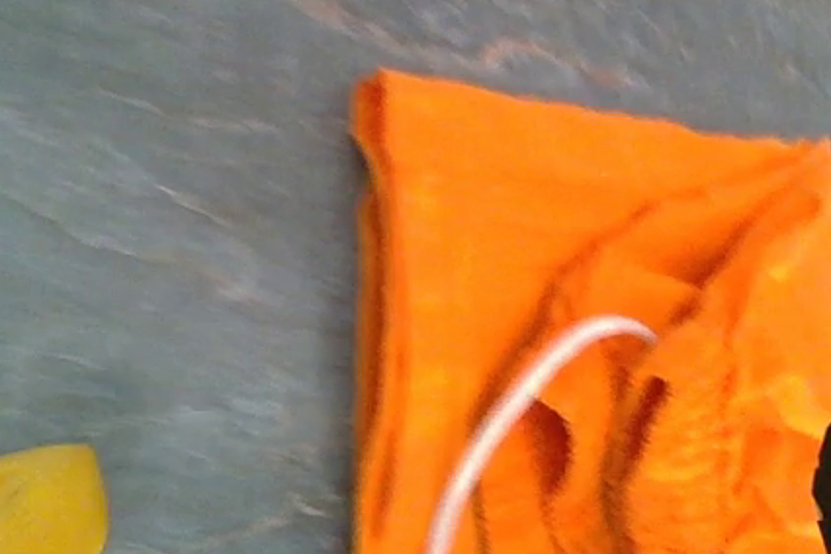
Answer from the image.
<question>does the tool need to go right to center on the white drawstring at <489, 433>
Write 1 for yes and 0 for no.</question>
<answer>1</answer>
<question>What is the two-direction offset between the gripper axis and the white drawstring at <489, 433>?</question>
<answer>1.1 cm to the right, 10.4 cm down</answer>
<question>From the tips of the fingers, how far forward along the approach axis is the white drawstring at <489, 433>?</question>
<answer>Roughly 11.2 cm</answer>
